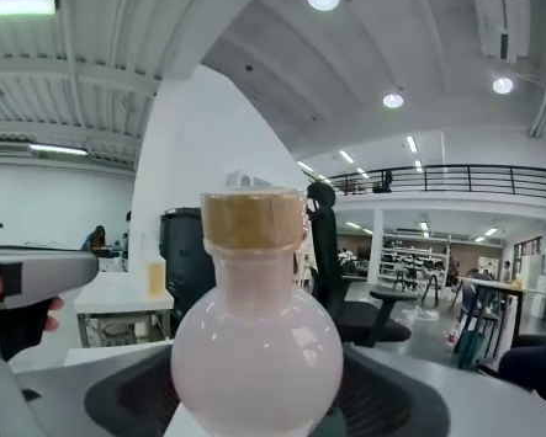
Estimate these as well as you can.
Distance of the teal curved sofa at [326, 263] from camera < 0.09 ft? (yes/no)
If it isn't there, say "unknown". unknown
